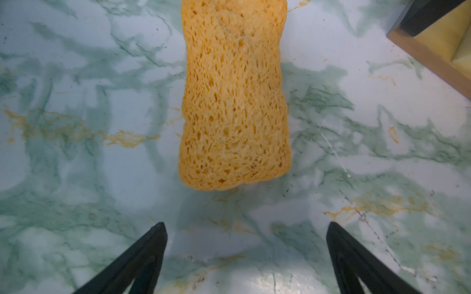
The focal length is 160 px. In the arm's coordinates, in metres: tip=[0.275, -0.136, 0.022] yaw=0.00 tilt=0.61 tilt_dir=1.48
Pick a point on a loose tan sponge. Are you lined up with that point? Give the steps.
Loose tan sponge: at (234, 102)
Where the gripper would land, going straight down: (243, 221)
Gap right in the picture ≈ -0.007 m
Gap up in the picture ≈ 0.067 m
Picture right, in the arm's axes = (cos(yaw), sin(yaw)) = (cos(0.00), sin(0.00)) = (1.000, 0.000)
Picture up, in the arm's axes = (-sin(yaw), cos(yaw)) = (0.000, 1.000)
Move = gap right · picture right + gap up · picture up = -0.007 · (1.000, 0.000) + 0.067 · (0.000, 1.000) = (-0.007, 0.067) m
Goal = tip + move = (0.275, -0.136) + (-0.007, 0.067) = (0.268, -0.069) m
Length of the move = √((-0.007)² + 0.067²) = 0.067 m
Lined up (within 0.02 m)? 0.067 ≥ 0.02, so no
